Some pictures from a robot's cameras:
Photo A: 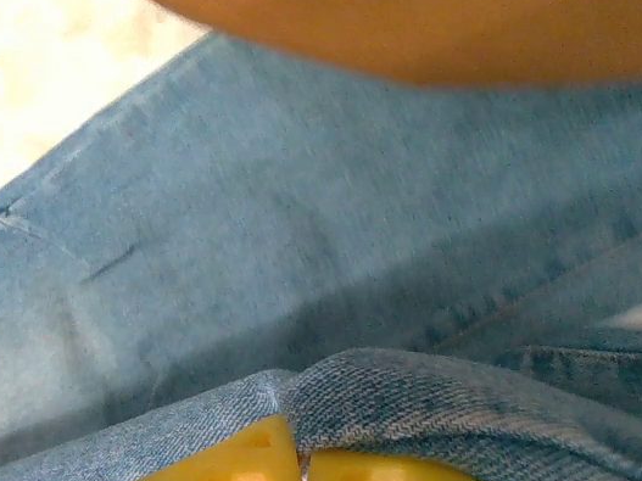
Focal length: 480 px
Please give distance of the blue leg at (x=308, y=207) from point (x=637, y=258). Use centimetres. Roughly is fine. Approx. 13 cm.
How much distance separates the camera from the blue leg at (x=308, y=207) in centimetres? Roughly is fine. Approx. 23 cm.
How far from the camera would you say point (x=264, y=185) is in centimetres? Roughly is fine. Approx. 23 cm.
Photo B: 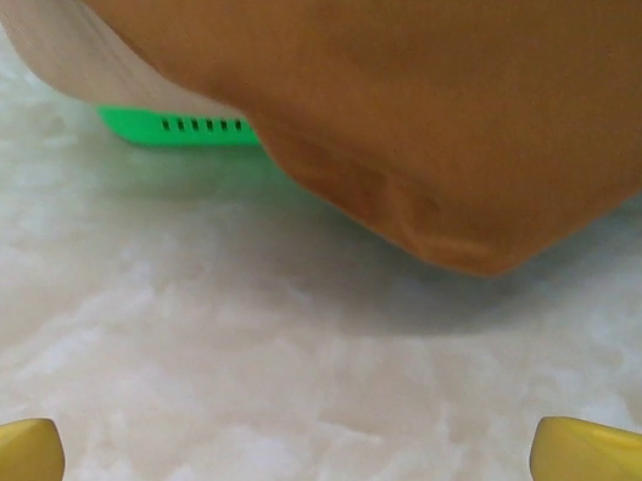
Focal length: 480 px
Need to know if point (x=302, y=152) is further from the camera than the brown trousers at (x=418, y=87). Yes.
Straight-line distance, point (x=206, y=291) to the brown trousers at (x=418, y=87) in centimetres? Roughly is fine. Approx. 11 cm.
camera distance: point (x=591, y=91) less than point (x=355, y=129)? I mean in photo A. Yes.
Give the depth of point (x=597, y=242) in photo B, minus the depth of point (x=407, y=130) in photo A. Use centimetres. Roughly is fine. 3 cm.
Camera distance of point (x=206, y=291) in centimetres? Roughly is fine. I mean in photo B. Approx. 19 cm.
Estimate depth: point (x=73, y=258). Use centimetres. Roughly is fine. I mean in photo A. Approx. 28 cm.
